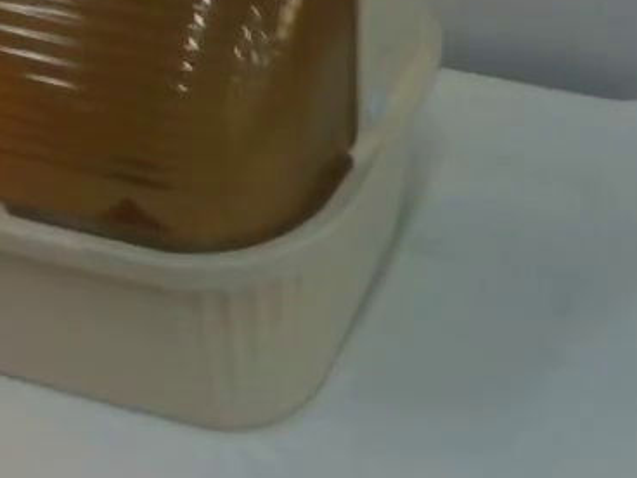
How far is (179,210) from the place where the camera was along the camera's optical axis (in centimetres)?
45.2

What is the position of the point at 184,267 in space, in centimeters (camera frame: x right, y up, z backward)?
(-5.6, -1.2, -44.6)

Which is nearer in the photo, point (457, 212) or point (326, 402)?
point (326, 402)

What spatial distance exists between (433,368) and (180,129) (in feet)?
0.717

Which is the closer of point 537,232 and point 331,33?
point 331,33

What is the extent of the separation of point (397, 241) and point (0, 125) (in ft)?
0.907

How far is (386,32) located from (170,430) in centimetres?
23.2

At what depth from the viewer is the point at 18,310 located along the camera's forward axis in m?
0.528

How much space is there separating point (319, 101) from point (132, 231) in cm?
9.9

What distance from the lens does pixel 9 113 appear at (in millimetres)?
460

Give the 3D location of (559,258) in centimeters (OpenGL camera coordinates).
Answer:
(14.9, -1.2, -64.7)

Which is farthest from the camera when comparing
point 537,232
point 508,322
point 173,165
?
point 537,232

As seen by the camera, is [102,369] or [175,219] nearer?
[175,219]

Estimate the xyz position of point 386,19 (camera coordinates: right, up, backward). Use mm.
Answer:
(32, 101, -500)

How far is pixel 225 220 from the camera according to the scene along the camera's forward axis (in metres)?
0.454

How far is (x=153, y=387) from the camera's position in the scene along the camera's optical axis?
536 millimetres

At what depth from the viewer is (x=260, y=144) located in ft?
1.474

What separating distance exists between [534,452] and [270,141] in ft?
0.715

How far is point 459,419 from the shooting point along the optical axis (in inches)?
21.81

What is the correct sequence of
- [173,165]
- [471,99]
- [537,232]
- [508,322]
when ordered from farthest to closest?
[471,99] → [537,232] → [508,322] → [173,165]

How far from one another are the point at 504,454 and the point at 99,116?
262 millimetres

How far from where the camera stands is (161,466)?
0.536m

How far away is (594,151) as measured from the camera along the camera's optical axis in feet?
2.388
